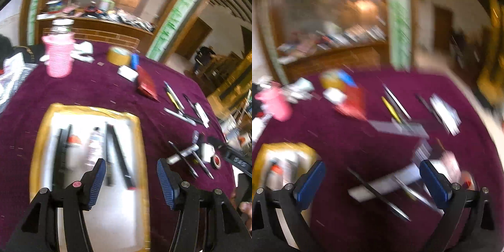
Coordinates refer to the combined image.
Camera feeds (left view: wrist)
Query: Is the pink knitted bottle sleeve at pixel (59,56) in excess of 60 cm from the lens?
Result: Nope
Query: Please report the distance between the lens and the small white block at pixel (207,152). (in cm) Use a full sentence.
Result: The depth of the small white block at pixel (207,152) is 30.8 cm.
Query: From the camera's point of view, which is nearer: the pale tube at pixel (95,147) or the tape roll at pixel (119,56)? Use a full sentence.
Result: Depth-wise, of the pale tube at pixel (95,147) and the tape roll at pixel (119,56), the nearer is the pale tube.
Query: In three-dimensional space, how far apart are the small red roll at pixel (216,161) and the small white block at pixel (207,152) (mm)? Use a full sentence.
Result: The vector from the small red roll at pixel (216,161) to the small white block at pixel (207,152) has a length of 86 mm.
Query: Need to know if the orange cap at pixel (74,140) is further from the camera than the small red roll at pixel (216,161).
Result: Nope
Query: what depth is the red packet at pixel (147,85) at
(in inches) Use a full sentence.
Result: From where the picture was taken, the red packet at pixel (147,85) is about 14.7 in away.
